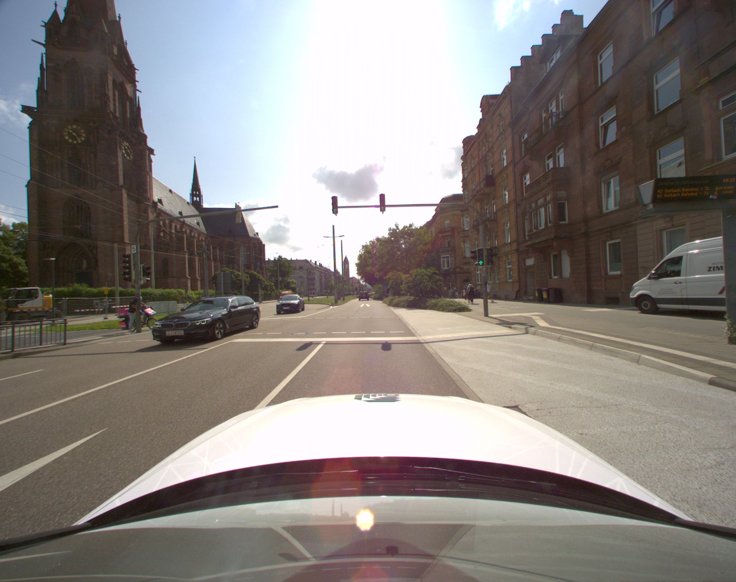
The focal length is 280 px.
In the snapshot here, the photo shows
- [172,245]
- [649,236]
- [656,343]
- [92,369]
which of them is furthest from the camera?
[172,245]

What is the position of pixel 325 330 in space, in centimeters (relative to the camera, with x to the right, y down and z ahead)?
(-182, 157, 1049)

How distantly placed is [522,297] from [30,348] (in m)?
29.1

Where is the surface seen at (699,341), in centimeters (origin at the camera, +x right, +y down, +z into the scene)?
(675, 107, 570)

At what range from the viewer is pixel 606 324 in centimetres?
840

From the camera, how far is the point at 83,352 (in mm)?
8280

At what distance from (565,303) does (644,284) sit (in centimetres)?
705

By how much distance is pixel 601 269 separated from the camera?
1579 cm

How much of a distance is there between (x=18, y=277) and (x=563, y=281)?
293 ft

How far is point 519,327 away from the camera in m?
8.57

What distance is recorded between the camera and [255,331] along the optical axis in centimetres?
1101

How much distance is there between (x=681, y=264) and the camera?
9232mm

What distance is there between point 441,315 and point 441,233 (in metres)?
39.2

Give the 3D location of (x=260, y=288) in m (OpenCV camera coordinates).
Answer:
(-26.80, -0.27, 65.29)

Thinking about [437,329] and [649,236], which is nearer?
[437,329]

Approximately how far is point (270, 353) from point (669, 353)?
7952 mm

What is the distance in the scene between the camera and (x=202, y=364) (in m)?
5.91

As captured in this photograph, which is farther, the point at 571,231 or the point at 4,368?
the point at 571,231

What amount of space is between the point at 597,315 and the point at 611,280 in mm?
6473

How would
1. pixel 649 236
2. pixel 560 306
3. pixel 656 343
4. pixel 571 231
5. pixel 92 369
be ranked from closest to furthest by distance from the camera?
pixel 656 343
pixel 92 369
pixel 649 236
pixel 560 306
pixel 571 231

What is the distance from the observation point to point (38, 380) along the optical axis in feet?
17.5

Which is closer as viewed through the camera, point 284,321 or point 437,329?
point 437,329

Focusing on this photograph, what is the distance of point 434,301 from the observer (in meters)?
19.4
